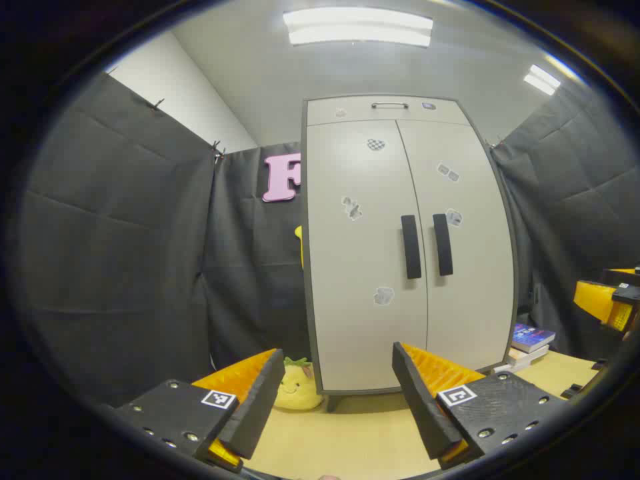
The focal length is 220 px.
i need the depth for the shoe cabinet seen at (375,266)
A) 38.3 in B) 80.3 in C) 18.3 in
C
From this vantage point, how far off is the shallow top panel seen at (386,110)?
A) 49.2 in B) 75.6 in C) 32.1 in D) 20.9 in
D
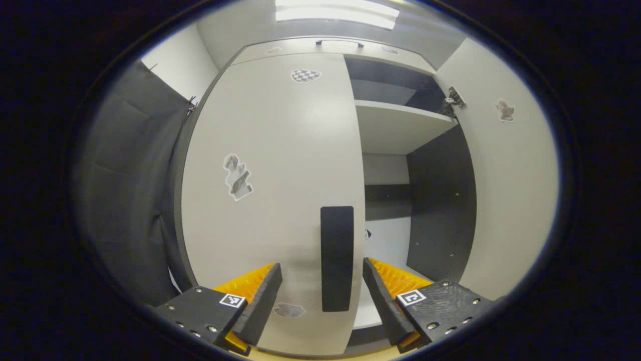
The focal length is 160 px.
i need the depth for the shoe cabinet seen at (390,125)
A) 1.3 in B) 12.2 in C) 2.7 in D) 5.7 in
B
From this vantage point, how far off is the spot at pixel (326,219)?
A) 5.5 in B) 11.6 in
A
